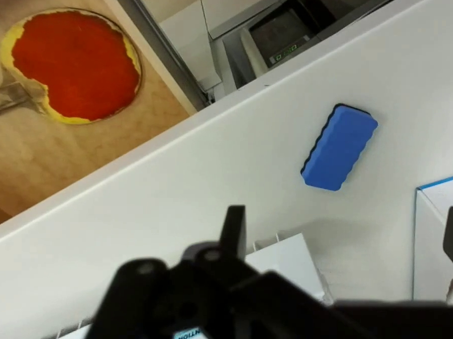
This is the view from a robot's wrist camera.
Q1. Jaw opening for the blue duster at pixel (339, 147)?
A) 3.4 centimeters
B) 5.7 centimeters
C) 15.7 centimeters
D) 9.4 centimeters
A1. B)

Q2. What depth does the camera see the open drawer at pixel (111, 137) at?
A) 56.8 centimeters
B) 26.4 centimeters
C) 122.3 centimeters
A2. A)

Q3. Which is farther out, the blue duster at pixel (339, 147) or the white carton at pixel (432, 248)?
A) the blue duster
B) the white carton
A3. B)

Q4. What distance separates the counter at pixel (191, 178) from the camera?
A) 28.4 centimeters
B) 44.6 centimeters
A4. B)

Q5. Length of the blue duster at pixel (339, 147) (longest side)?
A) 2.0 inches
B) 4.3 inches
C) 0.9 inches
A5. B)

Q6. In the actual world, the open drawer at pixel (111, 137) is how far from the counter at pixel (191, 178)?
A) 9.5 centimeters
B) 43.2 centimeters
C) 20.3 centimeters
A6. C)

